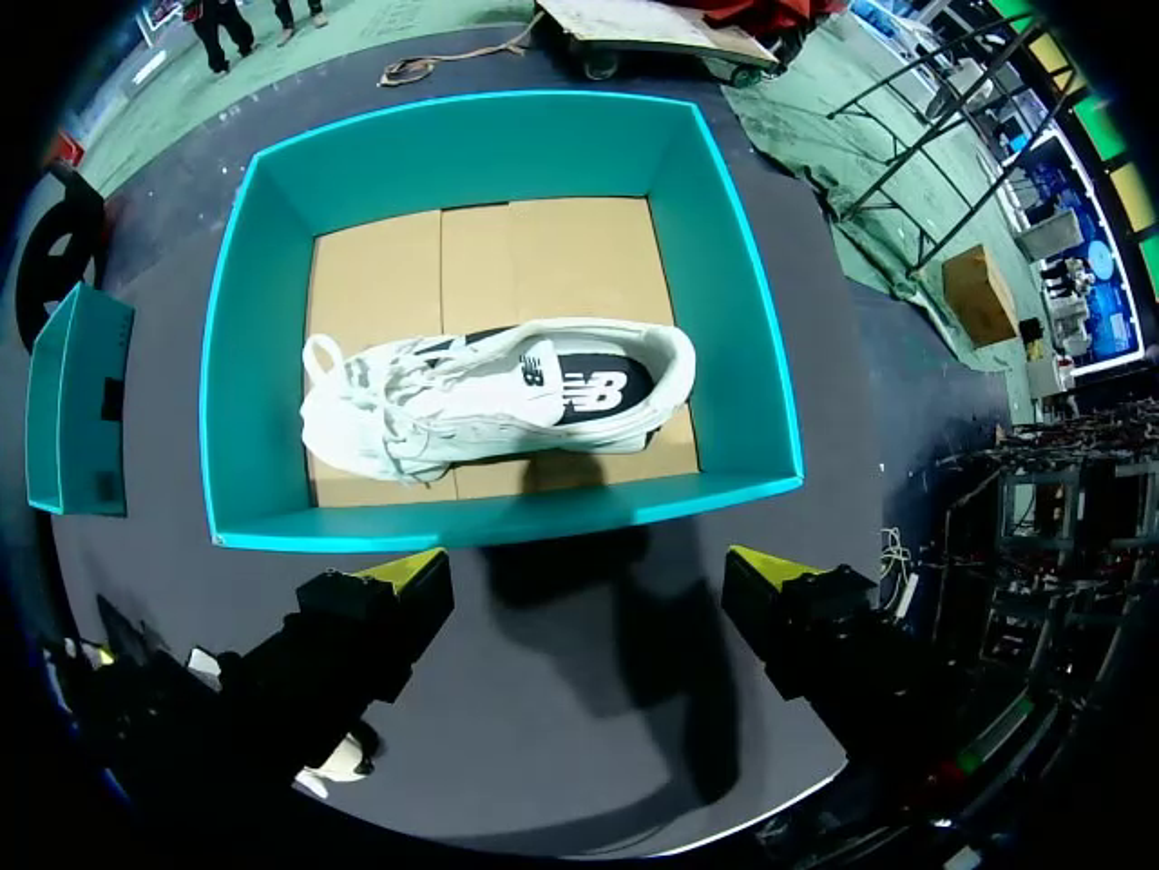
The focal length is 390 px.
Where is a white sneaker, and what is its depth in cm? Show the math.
Location: (500, 396)
Opposite edges: (494, 331), (502, 456)
Apparent size = sqrt((502 - 494)^2 + (456 - 331)^2) = 125 px
Physical size ≈ 7.5 cm
Depth = focal length * physical size / apparent size = 390 * 7.5 / 125 = 23.4 cm
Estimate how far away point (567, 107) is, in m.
0.223
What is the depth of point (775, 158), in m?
1.371
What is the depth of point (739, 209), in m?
0.220
